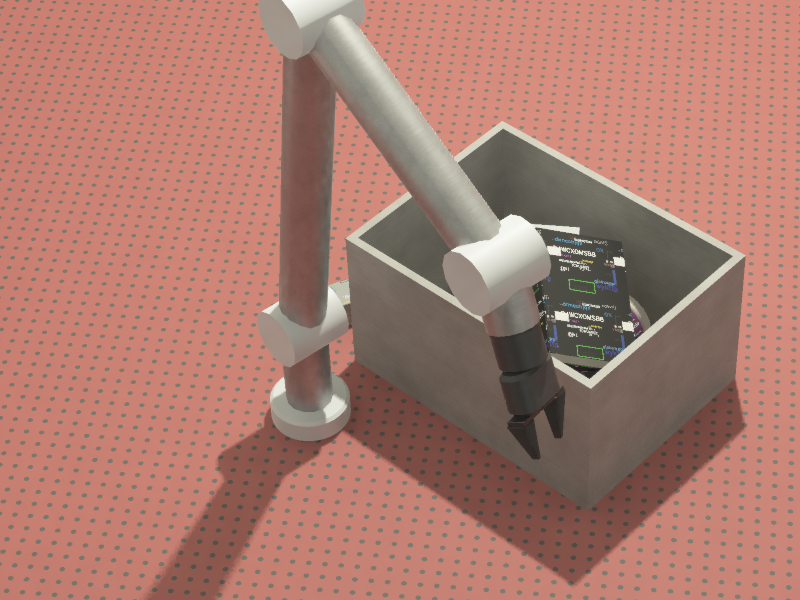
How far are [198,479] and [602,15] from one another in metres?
1.088

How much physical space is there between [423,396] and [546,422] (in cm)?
23.0

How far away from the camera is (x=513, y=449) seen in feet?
9.809

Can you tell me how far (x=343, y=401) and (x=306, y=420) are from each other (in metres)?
0.056

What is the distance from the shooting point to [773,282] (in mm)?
3222

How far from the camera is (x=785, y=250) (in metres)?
3.266

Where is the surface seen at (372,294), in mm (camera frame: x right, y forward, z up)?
(-35, 3024, 7)

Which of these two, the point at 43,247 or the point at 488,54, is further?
the point at 488,54

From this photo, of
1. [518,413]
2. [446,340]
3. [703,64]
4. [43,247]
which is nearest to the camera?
[518,413]

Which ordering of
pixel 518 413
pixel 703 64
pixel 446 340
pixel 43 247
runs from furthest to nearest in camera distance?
pixel 703 64 → pixel 43 247 → pixel 446 340 → pixel 518 413

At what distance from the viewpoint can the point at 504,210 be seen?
323.6 centimetres

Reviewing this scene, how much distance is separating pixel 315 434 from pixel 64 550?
0.350m

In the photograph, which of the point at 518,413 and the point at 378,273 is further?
the point at 378,273

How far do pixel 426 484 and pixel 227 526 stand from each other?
0.836 ft

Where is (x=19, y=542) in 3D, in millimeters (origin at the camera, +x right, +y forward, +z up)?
(-472, 2946, -301)

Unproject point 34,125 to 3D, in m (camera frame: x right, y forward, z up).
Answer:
(-0.542, 3.522, 0.259)

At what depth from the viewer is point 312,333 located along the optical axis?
293.0 centimetres

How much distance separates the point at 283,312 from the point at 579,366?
37.2 centimetres

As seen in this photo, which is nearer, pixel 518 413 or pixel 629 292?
pixel 518 413

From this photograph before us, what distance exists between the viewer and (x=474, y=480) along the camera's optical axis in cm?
298.9

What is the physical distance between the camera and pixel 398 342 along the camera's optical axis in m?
3.044

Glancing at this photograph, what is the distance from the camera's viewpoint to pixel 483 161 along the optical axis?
3.137m

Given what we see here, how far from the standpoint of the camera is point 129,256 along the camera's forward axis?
3.310 metres
